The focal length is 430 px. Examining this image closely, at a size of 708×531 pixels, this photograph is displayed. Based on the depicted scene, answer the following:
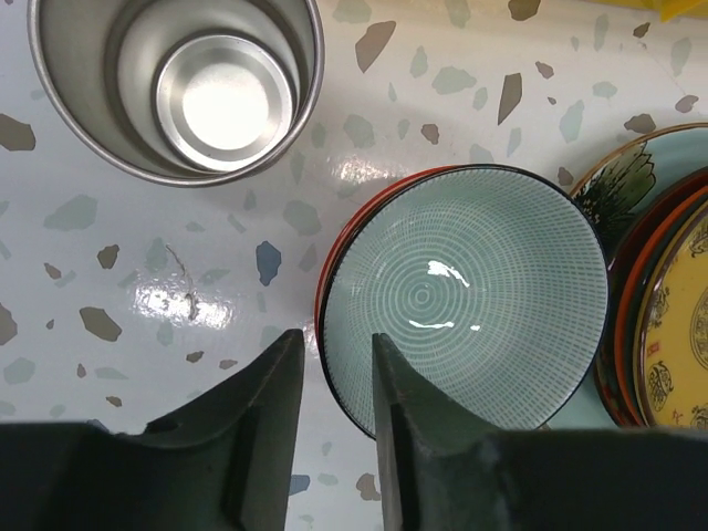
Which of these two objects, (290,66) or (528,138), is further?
(528,138)

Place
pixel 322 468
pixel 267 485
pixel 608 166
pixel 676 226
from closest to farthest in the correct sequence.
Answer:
1. pixel 267 485
2. pixel 676 226
3. pixel 608 166
4. pixel 322 468

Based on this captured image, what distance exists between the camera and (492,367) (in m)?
0.188

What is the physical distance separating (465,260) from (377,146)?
0.234 feet

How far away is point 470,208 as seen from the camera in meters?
0.175

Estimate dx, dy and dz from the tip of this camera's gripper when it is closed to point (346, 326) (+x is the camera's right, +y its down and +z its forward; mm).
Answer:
(2, 1, 39)

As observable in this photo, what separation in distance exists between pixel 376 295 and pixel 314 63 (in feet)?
0.342

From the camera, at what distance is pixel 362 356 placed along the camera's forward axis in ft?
0.609

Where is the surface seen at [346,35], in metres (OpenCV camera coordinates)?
(-0.007, -0.109, 0.201)

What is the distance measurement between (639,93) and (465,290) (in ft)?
0.493

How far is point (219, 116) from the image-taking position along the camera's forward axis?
7.80 inches

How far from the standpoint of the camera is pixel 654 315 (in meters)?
0.199

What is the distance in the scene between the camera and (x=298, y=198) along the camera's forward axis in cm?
21.0

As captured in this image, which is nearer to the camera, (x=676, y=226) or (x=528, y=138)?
(x=676, y=226)

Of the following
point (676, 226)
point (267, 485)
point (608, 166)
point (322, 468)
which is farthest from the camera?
point (322, 468)

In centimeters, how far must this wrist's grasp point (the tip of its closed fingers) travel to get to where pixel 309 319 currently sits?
7.5

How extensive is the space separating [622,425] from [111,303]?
25.6cm

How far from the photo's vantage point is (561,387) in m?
0.171

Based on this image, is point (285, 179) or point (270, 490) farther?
point (285, 179)

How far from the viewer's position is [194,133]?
0.649ft

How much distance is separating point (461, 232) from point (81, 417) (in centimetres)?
20.3

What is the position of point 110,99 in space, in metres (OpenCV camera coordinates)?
(-0.088, -0.059, 0.149)

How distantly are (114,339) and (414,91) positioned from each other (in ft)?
0.621

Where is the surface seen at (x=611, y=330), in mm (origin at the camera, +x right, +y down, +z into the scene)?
(116, 28, 198)

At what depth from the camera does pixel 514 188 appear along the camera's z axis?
0.156 metres

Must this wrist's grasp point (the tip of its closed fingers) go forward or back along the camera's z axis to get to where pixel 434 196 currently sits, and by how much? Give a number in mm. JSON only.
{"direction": "forward", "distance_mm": 20}

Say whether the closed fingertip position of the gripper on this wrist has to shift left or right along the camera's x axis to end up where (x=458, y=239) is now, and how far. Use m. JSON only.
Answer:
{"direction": "right", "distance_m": 0.050}
